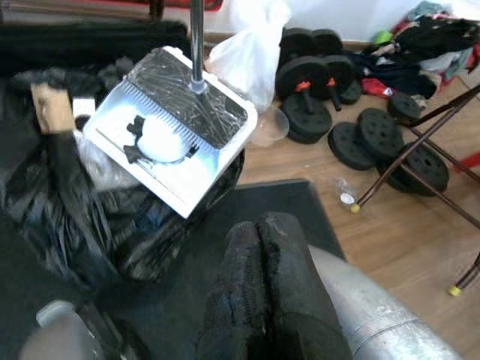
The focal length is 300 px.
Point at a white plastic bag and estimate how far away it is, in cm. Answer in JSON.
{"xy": [244, 61], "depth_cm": 103.8}
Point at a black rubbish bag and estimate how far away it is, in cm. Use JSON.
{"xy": [95, 238], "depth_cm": 53.3}
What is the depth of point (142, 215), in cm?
61.7
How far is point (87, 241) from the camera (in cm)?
52.5
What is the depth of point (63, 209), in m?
0.546
